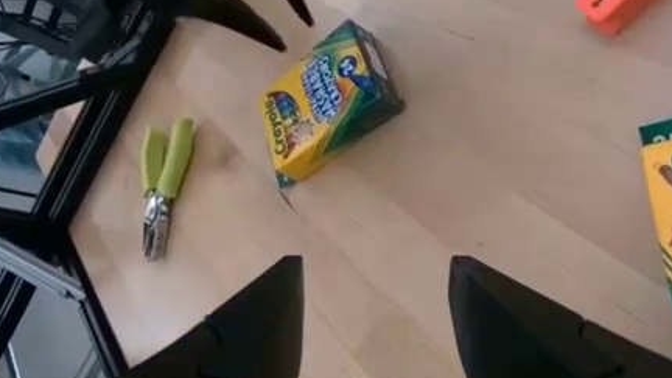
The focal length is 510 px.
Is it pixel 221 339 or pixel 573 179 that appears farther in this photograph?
pixel 573 179

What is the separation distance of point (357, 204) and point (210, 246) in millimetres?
157

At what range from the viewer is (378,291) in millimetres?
322

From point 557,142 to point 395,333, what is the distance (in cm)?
14.5

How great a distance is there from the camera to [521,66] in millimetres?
297

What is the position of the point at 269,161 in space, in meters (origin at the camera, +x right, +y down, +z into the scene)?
(-0.054, -0.023, 0.415)

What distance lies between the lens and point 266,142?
424mm

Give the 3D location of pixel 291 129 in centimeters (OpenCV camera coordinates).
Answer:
(-3.3, -4.3, 37.1)

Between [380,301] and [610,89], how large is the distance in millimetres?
178

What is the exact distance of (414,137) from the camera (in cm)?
33.2

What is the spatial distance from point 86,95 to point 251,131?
0.236 m

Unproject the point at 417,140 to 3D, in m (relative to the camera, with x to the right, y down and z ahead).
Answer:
(0.053, -0.032, 0.331)

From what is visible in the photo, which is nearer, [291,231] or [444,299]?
[444,299]

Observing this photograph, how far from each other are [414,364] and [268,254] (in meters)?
0.148

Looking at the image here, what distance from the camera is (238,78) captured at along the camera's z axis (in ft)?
1.535

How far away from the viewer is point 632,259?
23.9 cm

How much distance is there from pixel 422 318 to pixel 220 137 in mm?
261

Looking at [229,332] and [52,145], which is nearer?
[229,332]

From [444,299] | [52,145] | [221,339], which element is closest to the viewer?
[221,339]

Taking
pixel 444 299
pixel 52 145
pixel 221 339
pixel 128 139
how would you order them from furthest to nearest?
pixel 52 145 > pixel 128 139 > pixel 444 299 > pixel 221 339

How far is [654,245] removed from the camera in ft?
0.772

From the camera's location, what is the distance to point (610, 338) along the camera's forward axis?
0.070 m

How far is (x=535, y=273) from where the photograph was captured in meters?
0.265
